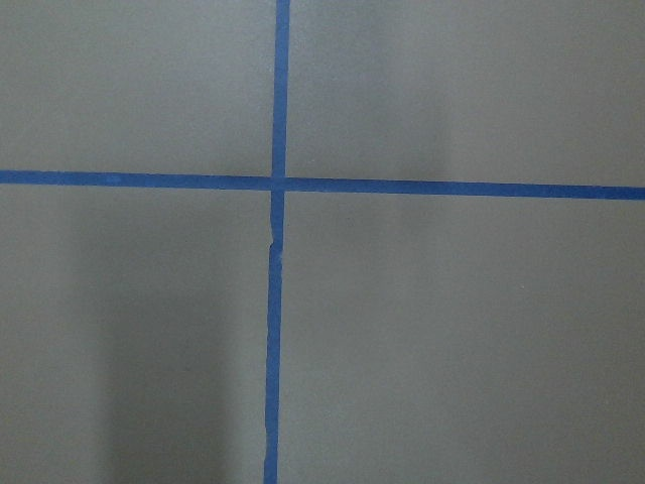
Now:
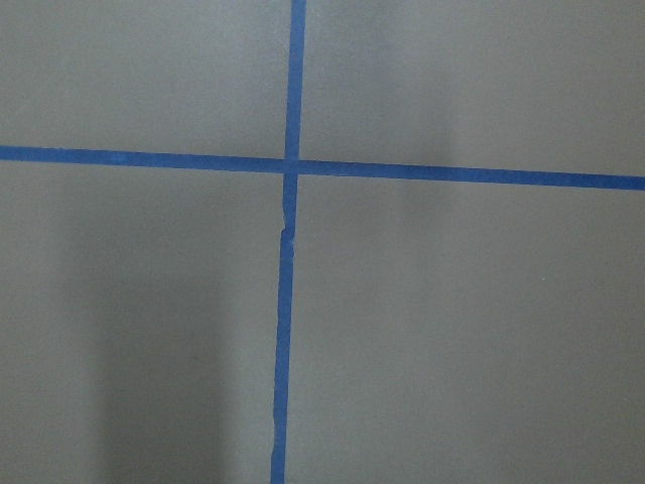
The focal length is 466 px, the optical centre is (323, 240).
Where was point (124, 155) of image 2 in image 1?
[119, 177]
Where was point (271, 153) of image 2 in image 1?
[258, 172]
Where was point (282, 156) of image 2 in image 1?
[269, 174]
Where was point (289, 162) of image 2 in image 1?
[276, 180]
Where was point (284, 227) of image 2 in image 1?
[272, 242]
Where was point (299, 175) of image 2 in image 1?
[286, 192]
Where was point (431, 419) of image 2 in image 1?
[418, 425]
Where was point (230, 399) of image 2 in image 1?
[223, 409]
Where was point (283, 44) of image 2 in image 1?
[268, 68]
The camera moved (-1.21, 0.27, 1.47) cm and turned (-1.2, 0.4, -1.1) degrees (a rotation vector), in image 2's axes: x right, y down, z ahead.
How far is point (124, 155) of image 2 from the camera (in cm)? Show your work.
Same point in image 1: (119, 177)
Lens distortion: small
With the camera's turn undone = (119, 177) rotated by (1.2, -0.4, 1.1) degrees = (116, 163)
Shift in x = 116 - 124 = -8 px, too small to triangulate
Depth ≈ 32.7 cm
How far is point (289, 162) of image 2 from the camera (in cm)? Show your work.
Same point in image 1: (276, 180)
Lens distortion: small
With the camera's turn undone = (276, 180) rotated by (1.2, -0.4, 1.1) degrees = (274, 169)
Shift in x = 274 - 289 = -15 px
Pixels from centre = 274 - 323 = -49 px
Depth = (focal length · move right - pixels from centre · move ahead) / shift = (466 · (-1.21) - (-49) · 1.47) / (-15) = (-563.86 - (-72.03)) / (-15) = -491.83 / (-15) = 32.8 cm
